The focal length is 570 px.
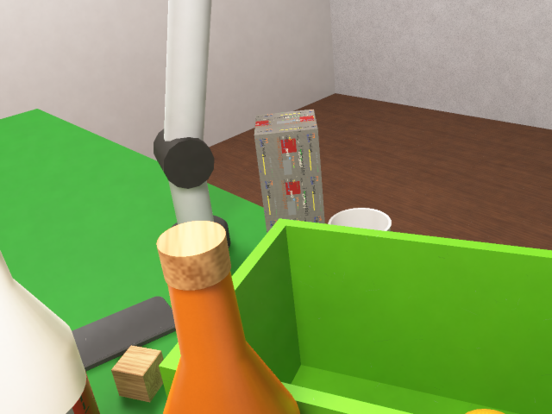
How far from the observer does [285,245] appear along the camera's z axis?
51.8 cm

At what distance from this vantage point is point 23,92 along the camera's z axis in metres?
2.676

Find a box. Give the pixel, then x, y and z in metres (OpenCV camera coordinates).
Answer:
[290,166], at (0.016, -0.046, 0.657)

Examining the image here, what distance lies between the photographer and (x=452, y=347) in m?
0.503

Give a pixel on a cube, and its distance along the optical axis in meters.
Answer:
[139,373], 0.556 meters

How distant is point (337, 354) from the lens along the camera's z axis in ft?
1.848

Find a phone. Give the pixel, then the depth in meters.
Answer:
(123,331), 0.662 meters

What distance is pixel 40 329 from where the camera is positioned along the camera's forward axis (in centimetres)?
35.3

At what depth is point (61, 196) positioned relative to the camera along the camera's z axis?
1.045 meters

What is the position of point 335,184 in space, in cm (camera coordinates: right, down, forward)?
(30.5, -11.6, 289.5)

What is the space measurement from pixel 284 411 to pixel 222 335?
2.36 inches

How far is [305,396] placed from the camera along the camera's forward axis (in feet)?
1.091

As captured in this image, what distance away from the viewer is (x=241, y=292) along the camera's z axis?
0.446 meters

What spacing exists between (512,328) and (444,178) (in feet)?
8.025

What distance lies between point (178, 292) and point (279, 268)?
271 millimetres

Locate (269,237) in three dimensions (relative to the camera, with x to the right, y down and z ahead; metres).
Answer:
(-0.006, 0.027, 0.499)

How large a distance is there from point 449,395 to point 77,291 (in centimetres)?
49.0

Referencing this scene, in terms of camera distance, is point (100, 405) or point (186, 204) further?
point (186, 204)

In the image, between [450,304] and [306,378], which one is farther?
[306,378]

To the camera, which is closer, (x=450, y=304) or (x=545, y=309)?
(x=545, y=309)
